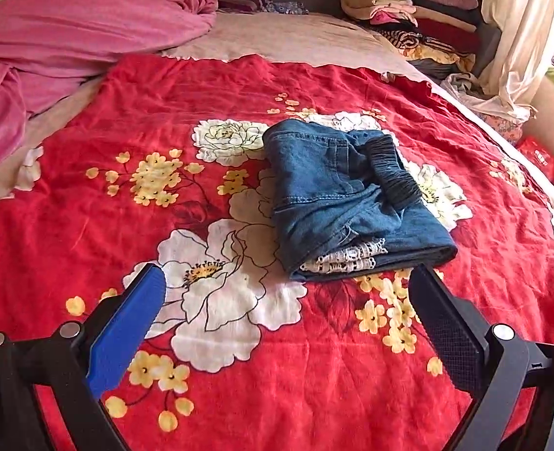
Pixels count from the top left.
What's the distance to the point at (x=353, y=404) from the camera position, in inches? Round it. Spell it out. eight inches
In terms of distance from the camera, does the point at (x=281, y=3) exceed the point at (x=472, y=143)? yes
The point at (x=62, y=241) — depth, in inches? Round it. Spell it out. ten inches
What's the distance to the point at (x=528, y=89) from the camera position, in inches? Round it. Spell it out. forty-four inches
